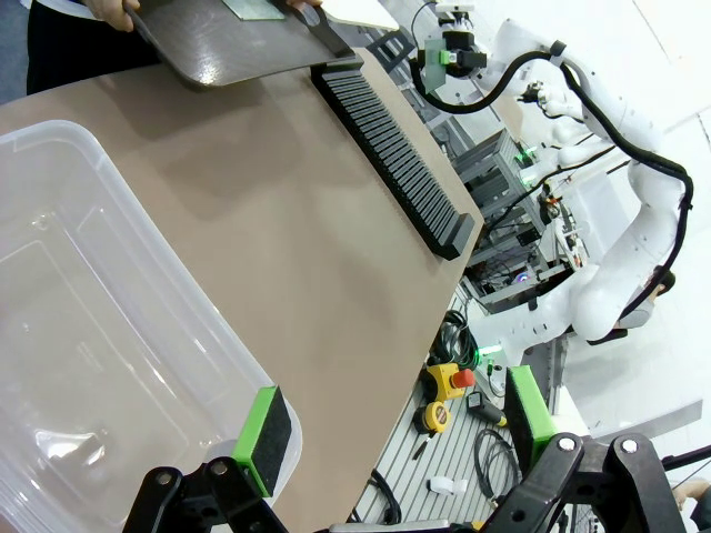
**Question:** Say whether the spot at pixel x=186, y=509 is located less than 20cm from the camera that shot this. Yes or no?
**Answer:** yes

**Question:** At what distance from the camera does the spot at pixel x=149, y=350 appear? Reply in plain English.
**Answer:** Somewhere near 33.7cm.

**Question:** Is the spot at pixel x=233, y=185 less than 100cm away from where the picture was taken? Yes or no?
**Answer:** yes

